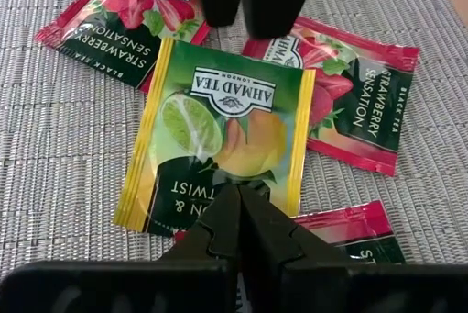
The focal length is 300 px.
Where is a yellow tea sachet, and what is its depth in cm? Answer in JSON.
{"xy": [224, 125], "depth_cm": 11.4}
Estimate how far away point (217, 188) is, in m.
0.108
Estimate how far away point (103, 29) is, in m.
0.131
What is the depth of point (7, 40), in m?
0.129
